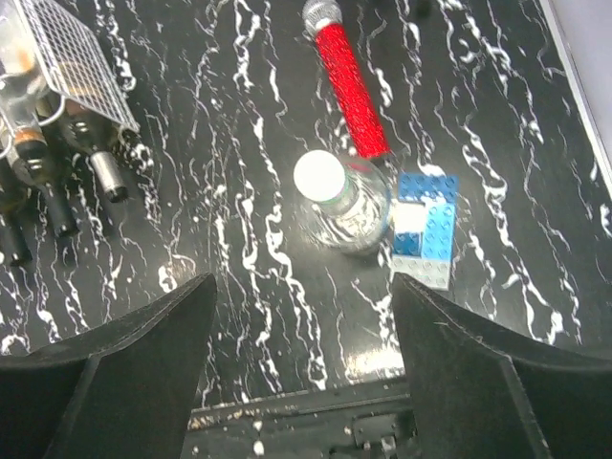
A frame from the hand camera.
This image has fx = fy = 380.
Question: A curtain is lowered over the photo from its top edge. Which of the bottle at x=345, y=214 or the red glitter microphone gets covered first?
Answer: The red glitter microphone.

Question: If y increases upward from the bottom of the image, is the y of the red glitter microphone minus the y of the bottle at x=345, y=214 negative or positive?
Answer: Positive.

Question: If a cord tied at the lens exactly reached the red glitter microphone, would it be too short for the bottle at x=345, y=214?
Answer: No.

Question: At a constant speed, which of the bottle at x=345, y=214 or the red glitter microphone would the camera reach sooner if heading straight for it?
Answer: The bottle.

